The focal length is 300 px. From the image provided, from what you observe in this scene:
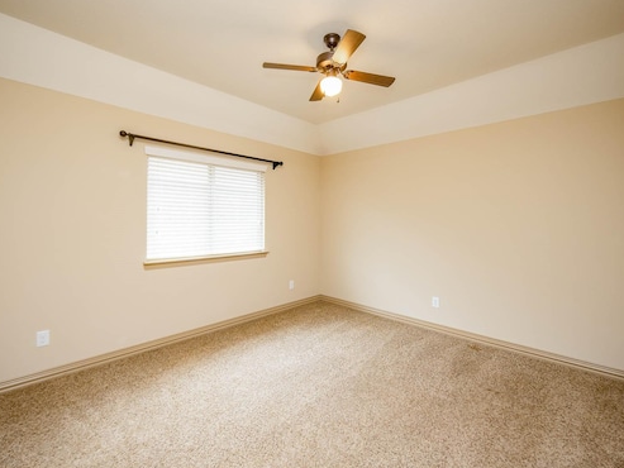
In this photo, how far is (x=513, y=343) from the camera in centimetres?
313

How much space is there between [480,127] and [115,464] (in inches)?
160

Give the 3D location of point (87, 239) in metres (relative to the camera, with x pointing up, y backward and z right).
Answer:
(-0.04, -2.58, -1.95)

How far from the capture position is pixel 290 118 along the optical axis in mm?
3909

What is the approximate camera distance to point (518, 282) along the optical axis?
122 inches

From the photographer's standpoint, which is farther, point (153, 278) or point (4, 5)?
point (153, 278)

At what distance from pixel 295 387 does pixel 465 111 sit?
318cm

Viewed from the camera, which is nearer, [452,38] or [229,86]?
[452,38]

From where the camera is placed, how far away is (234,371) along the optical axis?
104 inches

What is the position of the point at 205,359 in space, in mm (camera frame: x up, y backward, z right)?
(-1167, -2839, -996)

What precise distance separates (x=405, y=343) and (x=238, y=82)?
3237 mm

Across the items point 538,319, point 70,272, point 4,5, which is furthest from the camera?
point 538,319

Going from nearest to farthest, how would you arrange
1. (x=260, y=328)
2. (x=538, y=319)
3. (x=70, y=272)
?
(x=70, y=272), (x=538, y=319), (x=260, y=328)

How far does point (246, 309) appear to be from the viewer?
3.84 m

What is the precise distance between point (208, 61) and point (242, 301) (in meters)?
2.67

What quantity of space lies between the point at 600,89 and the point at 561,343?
2271 mm

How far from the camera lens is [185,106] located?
306 centimetres

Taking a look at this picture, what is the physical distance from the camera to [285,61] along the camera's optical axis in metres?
2.56

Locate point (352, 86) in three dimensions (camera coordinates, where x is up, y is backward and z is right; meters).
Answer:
(1.53, -3.04, 0.42)

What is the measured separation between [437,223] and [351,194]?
132 cm

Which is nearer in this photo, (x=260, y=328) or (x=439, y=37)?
(x=439, y=37)

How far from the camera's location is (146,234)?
2928 millimetres

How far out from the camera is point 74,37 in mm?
2216
